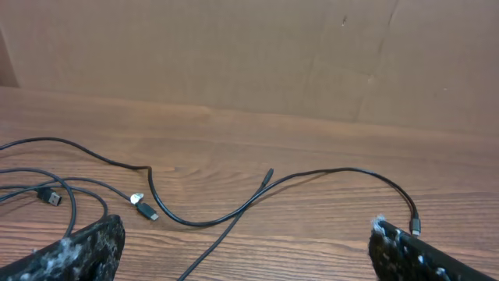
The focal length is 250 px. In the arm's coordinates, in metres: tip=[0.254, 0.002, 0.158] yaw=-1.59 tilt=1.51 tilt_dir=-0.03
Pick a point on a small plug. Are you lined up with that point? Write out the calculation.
Small plug: pixel (49, 196)
Spot straight below the gripper: below the image
Gap right in the image ≈ -0.223 m
Gap up in the image ≈ 0.163 m
Image right, in the arm's axes = (cos(yaw), sin(yaw)) = (cos(-1.59), sin(-1.59)) = (-0.019, -1.000)
Image up, in the arm's axes = (-sin(yaw), cos(yaw)) = (1.000, -0.019)
Move = gap right × image right + gap up × image up = -0.223 × (-0.019, -1.000) + 0.163 × (1.000, -0.019) = (0.167, 0.220) m
New position = tip + move = (0.254, 0.002) + (0.167, 0.220) = (0.421, 0.222) m
Distance to move = √(0.167² + 0.220²) = 0.276 m
Lined up (within 0.02 m)? 0.276 ≥ 0.02, so no
